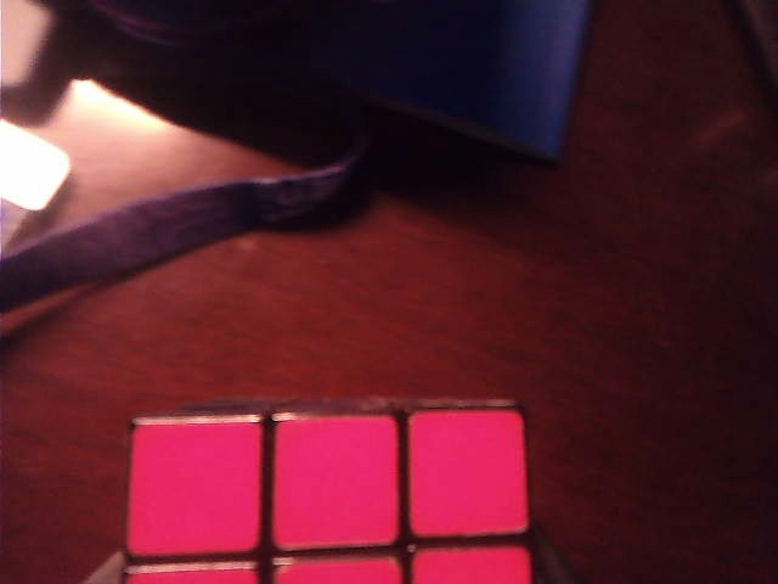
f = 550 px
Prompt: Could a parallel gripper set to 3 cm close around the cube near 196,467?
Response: Yes

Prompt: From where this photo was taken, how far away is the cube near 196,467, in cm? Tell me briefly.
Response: Measured from the camera, the cube near 196,467 is 7.4 cm away.

